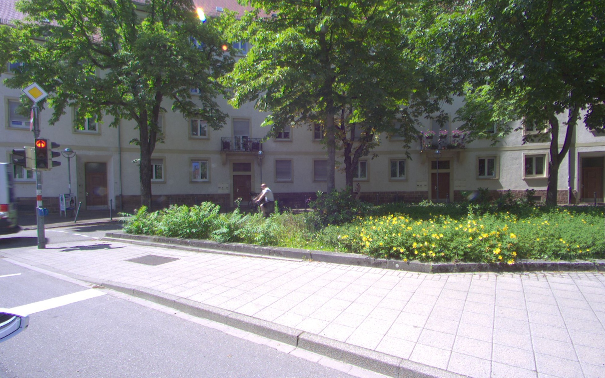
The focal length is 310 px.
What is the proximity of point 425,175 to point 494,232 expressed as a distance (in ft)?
65.7

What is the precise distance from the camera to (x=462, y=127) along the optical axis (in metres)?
23.3

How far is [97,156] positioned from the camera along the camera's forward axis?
20.1 meters

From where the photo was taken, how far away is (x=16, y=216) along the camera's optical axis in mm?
9723

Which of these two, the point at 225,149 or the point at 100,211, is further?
the point at 225,149

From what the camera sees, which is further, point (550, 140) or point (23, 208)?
point (550, 140)

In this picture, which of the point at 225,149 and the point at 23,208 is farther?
the point at 225,149

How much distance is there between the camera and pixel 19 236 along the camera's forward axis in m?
10.8

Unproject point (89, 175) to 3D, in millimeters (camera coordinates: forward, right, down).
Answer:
(20359, -14052, -1215)

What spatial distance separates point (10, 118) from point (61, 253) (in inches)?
607

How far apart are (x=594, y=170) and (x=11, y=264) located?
30.2 meters

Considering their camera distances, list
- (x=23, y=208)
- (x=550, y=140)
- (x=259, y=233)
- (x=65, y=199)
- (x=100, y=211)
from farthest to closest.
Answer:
(x=550, y=140), (x=100, y=211), (x=65, y=199), (x=23, y=208), (x=259, y=233)

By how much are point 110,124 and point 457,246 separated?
72.5 feet

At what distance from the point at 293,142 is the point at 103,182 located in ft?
44.1

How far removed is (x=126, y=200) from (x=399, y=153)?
1993 cm

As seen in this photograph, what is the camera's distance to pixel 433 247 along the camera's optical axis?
5013 mm

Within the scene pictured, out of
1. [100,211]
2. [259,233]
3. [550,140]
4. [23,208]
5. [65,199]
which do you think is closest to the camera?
[259,233]

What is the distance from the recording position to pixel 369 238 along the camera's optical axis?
555 cm

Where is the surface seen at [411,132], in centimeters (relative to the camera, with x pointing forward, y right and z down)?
(1943, 680, -377)

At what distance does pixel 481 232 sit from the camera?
5.11 metres

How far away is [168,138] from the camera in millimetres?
21710

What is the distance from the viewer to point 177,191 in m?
22.0

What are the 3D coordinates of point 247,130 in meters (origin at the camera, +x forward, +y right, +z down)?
(23.56, -4.22, -4.68)
